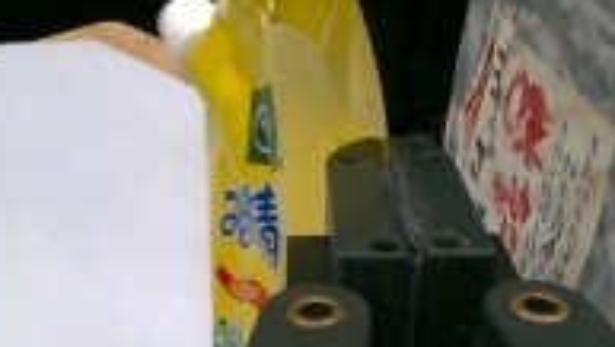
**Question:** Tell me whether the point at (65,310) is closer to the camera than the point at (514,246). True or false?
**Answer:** false

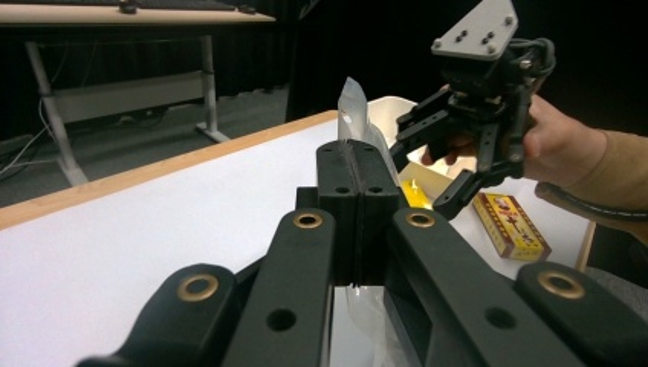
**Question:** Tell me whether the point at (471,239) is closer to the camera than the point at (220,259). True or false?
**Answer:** false

